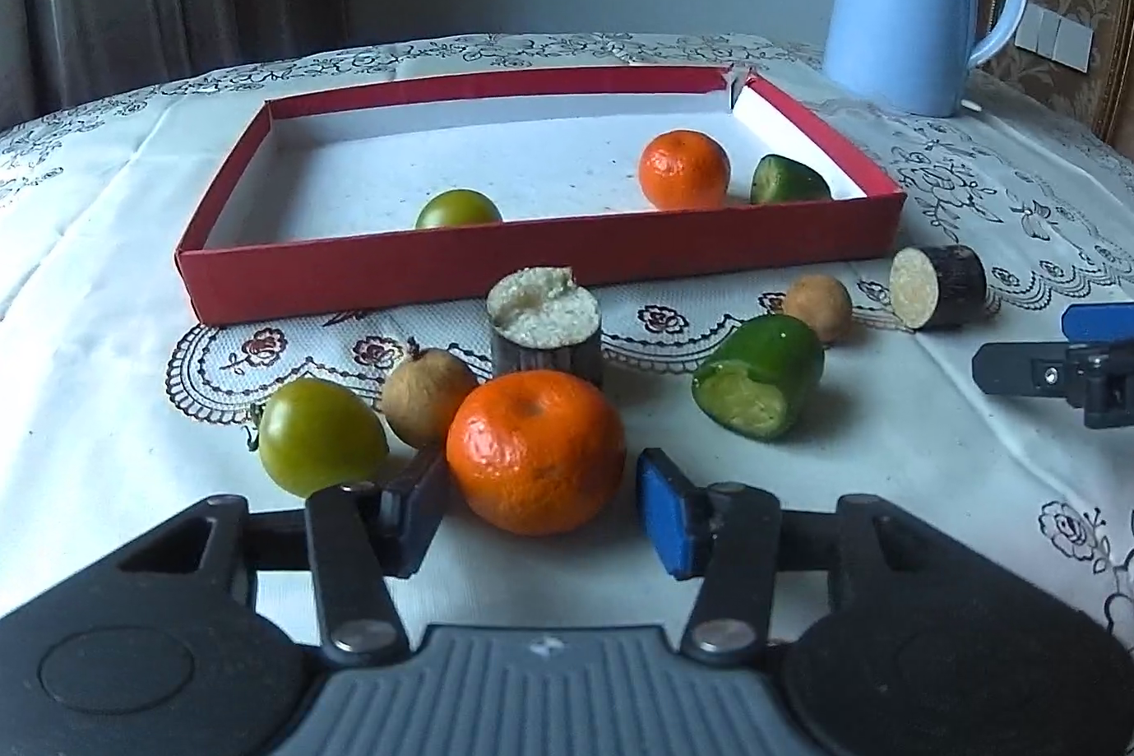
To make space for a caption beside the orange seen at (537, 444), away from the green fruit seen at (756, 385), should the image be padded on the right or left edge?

left

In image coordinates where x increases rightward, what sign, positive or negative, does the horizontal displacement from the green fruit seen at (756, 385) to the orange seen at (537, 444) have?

negative

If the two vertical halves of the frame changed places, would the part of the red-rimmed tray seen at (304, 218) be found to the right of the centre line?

yes

